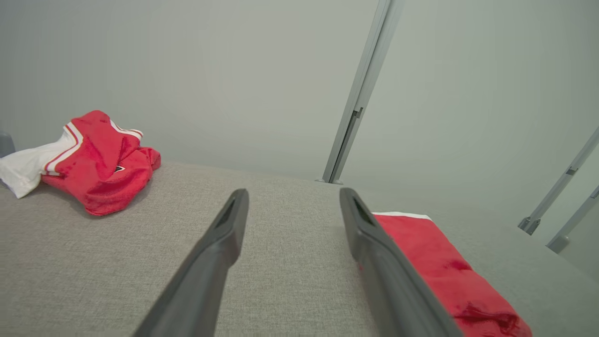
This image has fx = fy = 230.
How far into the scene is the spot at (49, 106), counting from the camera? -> approximately 57.4 cm
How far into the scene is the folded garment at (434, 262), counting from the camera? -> approximately 25.3 cm
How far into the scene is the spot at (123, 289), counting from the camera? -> approximately 19.1 cm
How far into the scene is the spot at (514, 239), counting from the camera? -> approximately 45.9 cm
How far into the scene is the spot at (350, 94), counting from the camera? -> approximately 69.3 cm
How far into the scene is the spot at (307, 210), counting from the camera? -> approximately 36.1 cm
